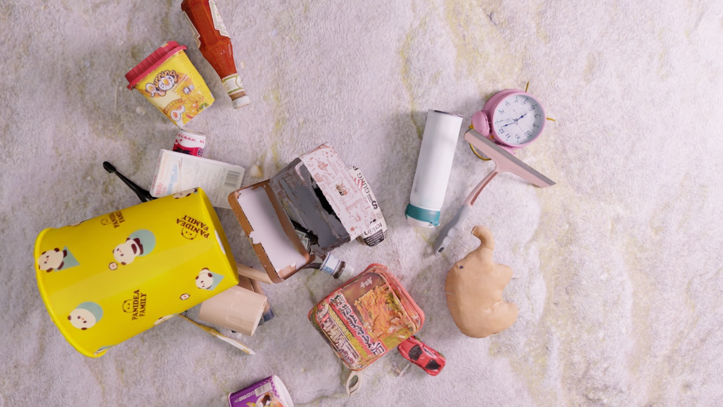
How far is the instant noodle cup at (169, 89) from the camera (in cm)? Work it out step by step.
Edges: (148, 56), (195, 116)
Actual size ≈ 13.8 cm
Apparent size = sqrt((195 - 148)^2 + (116 - 56)^2) = 76 px
Focal length ≈ 520 px
Depth = focal length * actual size / apparent size = 520 * 13.8 / 76 = 94.4 cm
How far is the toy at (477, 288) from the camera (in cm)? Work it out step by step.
Edges: (473, 227), (490, 335)
Actual size ≈ 21.4 cm
Apparent size = sqrt((490 - 473)^2 + (335 - 227)^2) = 109 px
Depth = focal length * actual size / apparent size = 520 * 21.4 / 109 = 102.1 cm
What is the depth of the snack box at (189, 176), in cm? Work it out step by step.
Edges: (155, 168), (240, 187)
Actual size ≈ 16.1 cm
Apparent size = sqrt((240 - 155)^2 + (187 - 168)^2) = 87 px
Depth = focal length * actual size / apparent size = 520 * 16.1 / 87 = 96.2 cm
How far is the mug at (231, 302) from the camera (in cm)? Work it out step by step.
Edges: (202, 302), (259, 322)
Actual size ≈ 11.5 cm
Apparent size = sqrt((259 - 202)^2 + (322 - 302)^2) = 60 px
Depth = focal length * actual size / apparent size = 520 * 11.5 / 60 = 99.7 cm
